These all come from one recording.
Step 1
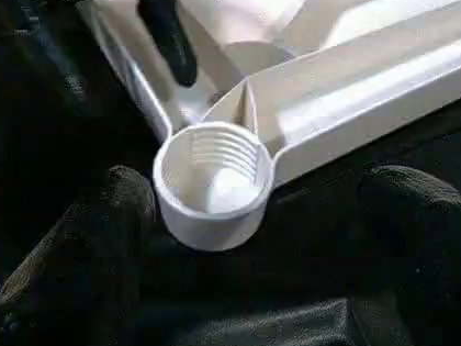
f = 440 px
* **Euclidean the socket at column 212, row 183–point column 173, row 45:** 8.1 centimetres.
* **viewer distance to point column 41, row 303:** 5.8 centimetres.
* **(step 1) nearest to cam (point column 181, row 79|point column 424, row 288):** Point column 424, row 288.
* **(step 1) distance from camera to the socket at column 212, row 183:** 22.5 centimetres.
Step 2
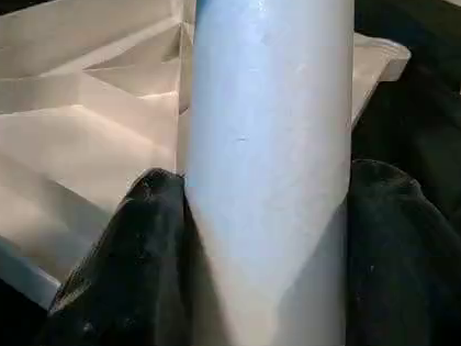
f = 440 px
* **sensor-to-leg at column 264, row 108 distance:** 9.0 centimetres.
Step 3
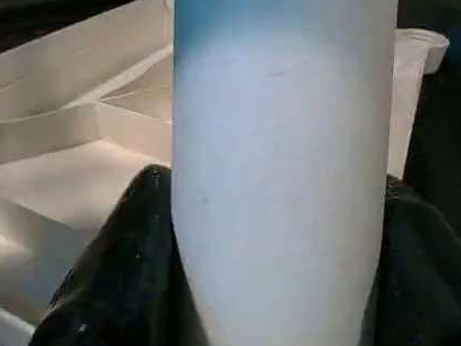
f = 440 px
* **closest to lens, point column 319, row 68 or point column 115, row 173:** Point column 319, row 68.
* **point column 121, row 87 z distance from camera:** 36.6 centimetres.
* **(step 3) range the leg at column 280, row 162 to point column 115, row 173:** 24.3 centimetres.
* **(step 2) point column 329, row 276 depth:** 9.2 centimetres.
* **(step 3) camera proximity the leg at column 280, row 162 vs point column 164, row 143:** The leg at column 280, row 162.
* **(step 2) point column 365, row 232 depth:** 8.5 centimetres.
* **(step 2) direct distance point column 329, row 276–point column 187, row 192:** 3.6 centimetres.
